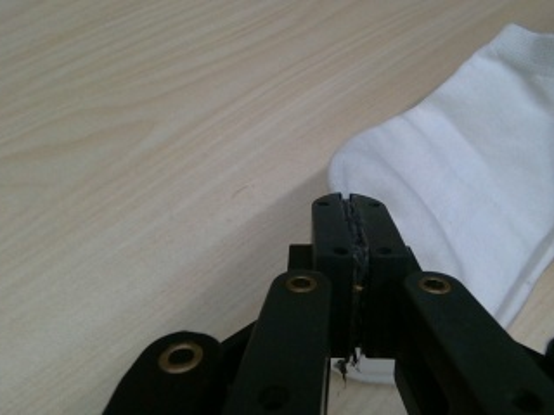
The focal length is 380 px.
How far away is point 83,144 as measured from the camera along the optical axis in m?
0.188

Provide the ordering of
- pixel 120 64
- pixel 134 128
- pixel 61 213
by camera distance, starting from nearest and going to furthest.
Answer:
pixel 61 213, pixel 134 128, pixel 120 64

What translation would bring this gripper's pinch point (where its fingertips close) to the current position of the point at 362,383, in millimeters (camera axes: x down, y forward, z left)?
(58, 25, -11)

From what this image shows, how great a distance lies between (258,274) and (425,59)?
0.578 feet

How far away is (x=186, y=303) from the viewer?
15.3cm

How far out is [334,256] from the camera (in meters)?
0.076

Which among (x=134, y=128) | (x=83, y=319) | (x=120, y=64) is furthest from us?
(x=120, y=64)

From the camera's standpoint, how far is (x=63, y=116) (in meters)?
0.195

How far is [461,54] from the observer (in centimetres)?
23.8

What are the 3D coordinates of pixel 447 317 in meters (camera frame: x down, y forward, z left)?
(0.017, 0.057, -0.027)

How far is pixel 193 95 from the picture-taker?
0.207m

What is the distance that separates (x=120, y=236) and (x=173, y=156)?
0.046 m

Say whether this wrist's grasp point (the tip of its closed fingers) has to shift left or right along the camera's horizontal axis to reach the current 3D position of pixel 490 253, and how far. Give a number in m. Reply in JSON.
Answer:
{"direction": "right", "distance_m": 0.062}

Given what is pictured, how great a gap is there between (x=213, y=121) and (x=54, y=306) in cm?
10.8

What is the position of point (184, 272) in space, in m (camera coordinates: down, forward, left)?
(0.027, 0.159, 0.037)

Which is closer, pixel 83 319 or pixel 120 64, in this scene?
pixel 83 319

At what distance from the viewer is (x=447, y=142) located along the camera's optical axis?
158 millimetres

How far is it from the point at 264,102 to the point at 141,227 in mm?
92

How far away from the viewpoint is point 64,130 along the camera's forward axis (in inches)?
7.52

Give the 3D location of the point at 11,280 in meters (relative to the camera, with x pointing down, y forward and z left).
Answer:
(0.028, 0.155, 0.102)

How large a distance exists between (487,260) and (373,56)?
151 mm

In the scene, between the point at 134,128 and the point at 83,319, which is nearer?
the point at 83,319

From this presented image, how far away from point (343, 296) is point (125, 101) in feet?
0.562

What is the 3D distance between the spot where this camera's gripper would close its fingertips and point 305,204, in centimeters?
6.6

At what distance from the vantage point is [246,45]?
22.9cm

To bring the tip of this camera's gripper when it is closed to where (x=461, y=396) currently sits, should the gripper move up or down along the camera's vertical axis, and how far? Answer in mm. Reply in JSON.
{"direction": "down", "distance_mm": 18}

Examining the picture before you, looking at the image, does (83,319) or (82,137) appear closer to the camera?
(83,319)
